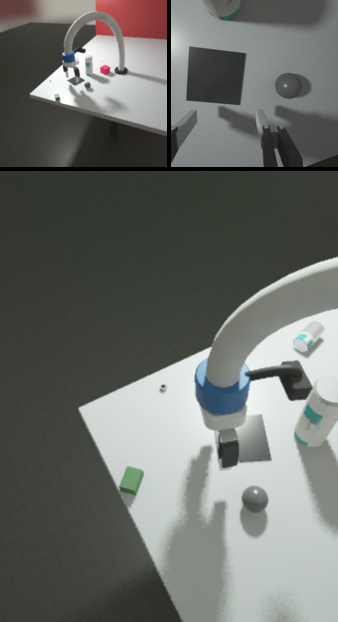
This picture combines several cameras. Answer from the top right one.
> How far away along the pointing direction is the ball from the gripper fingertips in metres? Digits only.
0.006
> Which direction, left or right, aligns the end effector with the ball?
right
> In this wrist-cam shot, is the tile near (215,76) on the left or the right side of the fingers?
left
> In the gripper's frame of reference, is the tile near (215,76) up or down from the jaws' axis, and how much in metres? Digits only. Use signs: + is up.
0.048
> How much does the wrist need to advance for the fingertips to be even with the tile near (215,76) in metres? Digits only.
0.038
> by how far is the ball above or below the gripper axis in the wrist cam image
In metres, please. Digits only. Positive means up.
0.040
